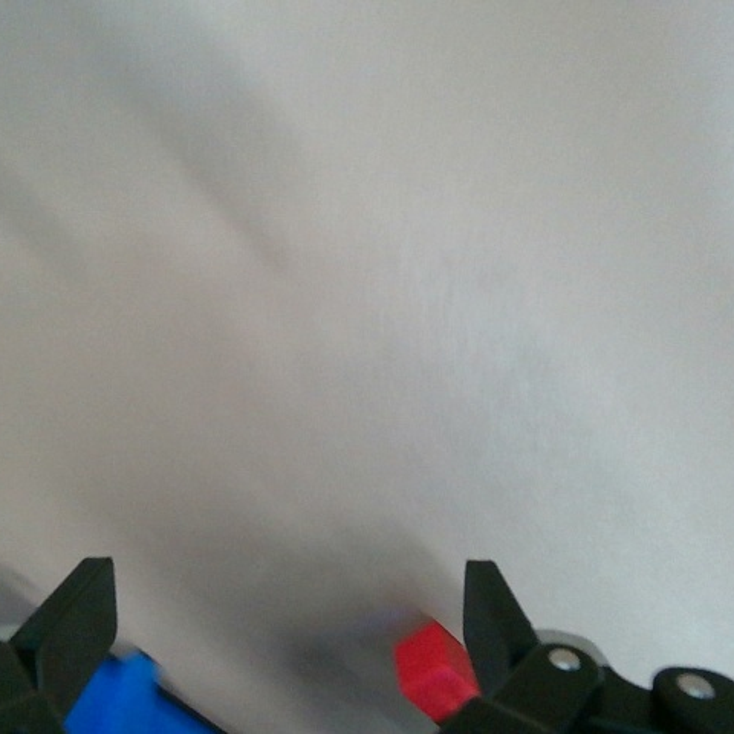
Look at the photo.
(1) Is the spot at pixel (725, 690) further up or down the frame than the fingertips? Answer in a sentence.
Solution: In the frame, the spot at pixel (725, 690) appears further down.
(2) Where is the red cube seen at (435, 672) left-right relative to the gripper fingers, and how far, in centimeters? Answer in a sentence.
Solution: The lateral move that lines the hand up with the red cube seen at (435, 672) is 7.3 cm right.
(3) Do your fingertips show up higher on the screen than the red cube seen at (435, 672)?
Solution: Yes.
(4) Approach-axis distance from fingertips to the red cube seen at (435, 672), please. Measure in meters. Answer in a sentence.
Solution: The forward distance from the fingertips along the approach axis to the red cube seen at (435, 672) is 0.168 m.
